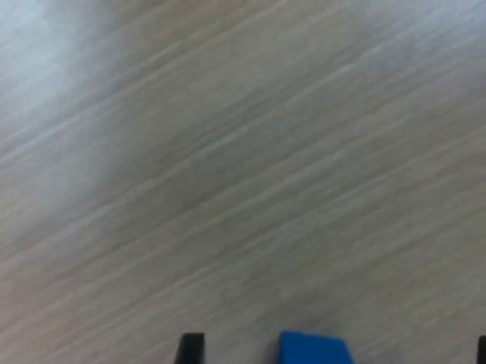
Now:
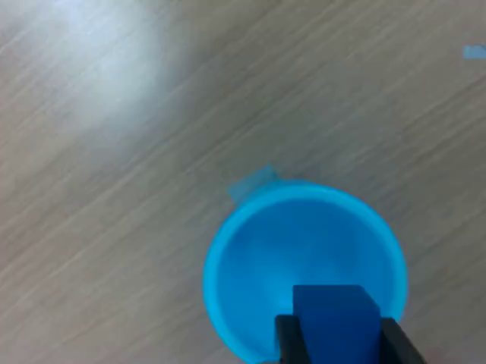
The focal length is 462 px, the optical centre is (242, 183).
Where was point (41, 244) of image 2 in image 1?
out of view
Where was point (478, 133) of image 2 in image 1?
out of view
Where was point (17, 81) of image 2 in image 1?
out of view
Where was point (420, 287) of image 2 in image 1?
out of view
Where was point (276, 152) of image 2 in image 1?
out of view
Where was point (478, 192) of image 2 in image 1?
out of view
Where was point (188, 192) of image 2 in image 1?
out of view
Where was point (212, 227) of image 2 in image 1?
out of view
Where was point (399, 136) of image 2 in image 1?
out of view
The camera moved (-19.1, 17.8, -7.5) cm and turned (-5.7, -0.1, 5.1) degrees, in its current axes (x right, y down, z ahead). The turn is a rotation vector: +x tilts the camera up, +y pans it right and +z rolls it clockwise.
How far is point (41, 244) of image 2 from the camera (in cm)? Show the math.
Same point in image 1: out of view, so can't triangulate
Depth ~ 30.6 cm
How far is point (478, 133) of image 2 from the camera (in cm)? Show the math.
Same point in image 1: out of view, so can't triangulate
Depth ~ 28.9 cm
